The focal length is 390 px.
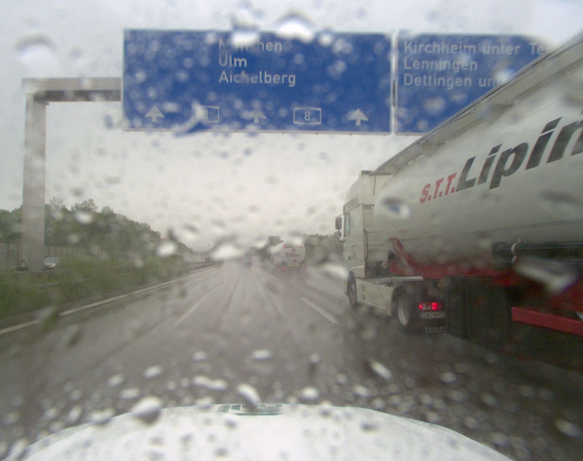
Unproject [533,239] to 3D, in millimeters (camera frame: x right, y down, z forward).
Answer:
(2688, 117, 4837)

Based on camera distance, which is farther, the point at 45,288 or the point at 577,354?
the point at 45,288

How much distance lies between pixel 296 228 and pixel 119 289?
66.5 feet

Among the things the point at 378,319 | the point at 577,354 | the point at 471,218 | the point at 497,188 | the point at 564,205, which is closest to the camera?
the point at 577,354

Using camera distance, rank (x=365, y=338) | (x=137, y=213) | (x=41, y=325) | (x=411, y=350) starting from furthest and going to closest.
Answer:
(x=137, y=213), (x=41, y=325), (x=365, y=338), (x=411, y=350)

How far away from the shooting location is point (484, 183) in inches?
212

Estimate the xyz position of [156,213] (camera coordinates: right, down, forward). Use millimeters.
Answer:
(-12512, -1494, 34775)

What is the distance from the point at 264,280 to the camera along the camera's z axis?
35.7 metres

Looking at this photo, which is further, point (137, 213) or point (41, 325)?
point (137, 213)

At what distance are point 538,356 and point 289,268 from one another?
104ft

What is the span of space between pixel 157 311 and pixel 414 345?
103 feet

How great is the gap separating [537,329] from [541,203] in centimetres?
132

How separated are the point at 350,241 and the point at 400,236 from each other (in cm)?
348

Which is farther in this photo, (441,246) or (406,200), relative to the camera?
(406,200)

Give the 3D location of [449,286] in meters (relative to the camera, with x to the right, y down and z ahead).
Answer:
(2.49, 0.92, 6.70)

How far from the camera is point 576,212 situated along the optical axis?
4.14m

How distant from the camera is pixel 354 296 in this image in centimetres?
1150

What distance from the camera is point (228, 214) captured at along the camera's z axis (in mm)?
14934

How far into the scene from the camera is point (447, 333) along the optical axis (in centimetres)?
658

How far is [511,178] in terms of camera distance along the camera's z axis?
16.0ft

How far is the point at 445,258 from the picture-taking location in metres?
7.42

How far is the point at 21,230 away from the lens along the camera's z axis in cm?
1280

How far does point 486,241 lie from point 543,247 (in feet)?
4.35
